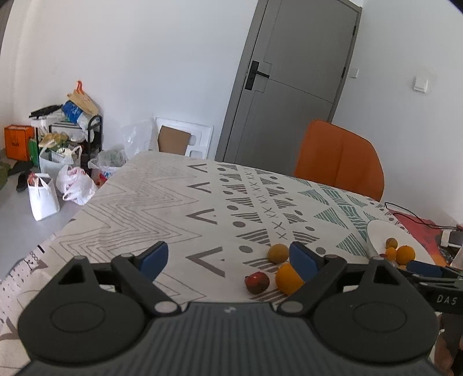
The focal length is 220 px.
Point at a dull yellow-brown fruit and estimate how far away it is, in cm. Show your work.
Location: (278, 253)
Edges: (277, 243), (277, 264)
Apparent span = 264 − 243 = 21 px
Real span ≈ 2.6 cm
Depth = focal length × real span ÷ apparent span = 220 × 2.6 ÷ 21 = 27.2 cm
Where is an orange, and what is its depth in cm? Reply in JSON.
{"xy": [288, 278], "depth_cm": 20.8}
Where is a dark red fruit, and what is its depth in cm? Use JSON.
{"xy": [257, 283], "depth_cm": 20.5}
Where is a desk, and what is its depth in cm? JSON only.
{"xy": [162, 202], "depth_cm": 30.9}
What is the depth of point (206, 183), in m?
0.39
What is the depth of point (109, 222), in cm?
23.9
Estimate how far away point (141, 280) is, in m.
0.07
